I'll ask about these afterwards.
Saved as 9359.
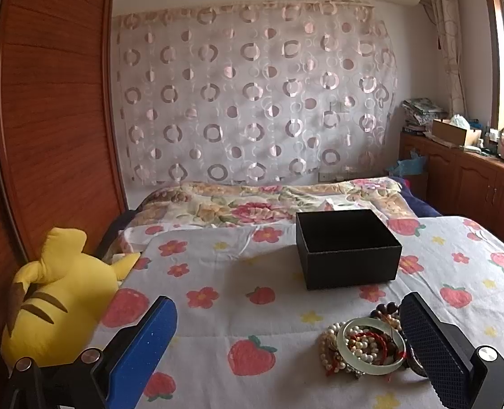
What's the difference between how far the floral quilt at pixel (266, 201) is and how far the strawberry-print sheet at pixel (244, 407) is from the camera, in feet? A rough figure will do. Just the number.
4
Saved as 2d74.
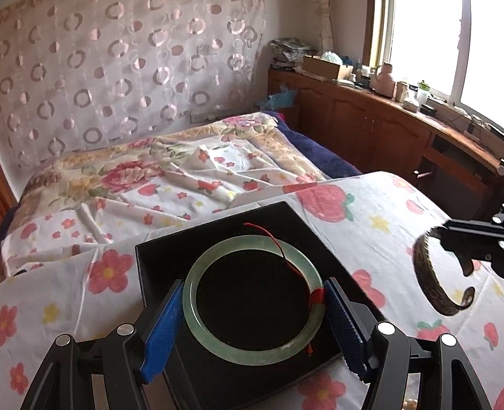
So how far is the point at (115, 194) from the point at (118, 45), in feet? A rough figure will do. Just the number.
4
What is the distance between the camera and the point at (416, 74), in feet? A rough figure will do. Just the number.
4
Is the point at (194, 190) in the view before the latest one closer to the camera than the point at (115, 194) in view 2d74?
No.
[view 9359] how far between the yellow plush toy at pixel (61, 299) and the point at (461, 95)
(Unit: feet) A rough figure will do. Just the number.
9
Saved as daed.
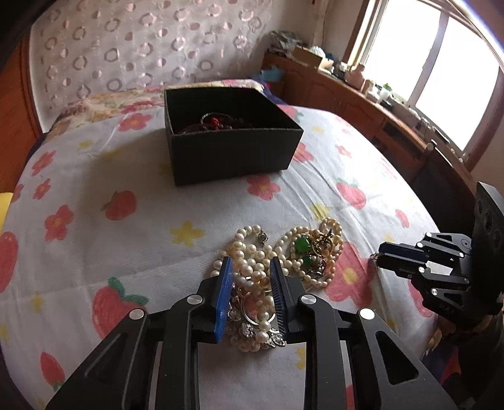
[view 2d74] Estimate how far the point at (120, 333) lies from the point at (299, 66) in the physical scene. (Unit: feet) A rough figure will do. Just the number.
7
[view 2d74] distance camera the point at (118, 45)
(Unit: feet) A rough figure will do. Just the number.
4
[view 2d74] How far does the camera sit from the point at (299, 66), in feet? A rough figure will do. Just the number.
5
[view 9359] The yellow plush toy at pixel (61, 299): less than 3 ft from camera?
Yes.
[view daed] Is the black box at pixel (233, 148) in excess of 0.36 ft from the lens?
Yes.
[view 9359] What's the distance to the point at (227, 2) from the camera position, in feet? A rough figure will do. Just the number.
6
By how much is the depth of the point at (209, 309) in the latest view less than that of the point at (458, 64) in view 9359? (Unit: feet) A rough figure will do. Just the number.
5
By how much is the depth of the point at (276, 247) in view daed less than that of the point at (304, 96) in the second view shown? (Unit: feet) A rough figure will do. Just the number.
5
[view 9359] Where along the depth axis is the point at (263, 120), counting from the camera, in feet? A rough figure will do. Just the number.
7
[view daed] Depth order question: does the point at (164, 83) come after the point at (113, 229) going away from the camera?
Yes.
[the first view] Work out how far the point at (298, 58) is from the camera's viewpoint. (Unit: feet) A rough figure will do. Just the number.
6
